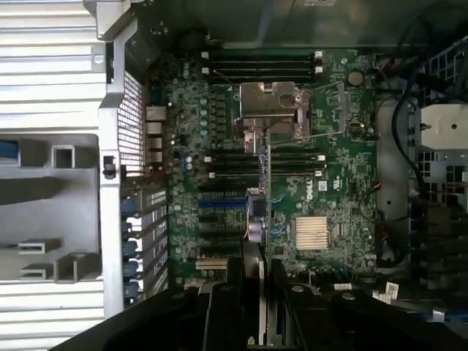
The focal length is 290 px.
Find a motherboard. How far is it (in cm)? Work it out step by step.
Location: (320, 197)
Edges: (164, 170), (376, 163)
Size in pixels = √((376 − 164)² + (170 − 163)²) = 212 px
Actual size ≈ 28.5 cm
Distance from the camera = focal length × actual size / size in pixels = 290 × 28.5 / 212 = 39.0 cm
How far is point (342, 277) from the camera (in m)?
0.375
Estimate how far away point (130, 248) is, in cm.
27.0
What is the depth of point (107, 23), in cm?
23.8
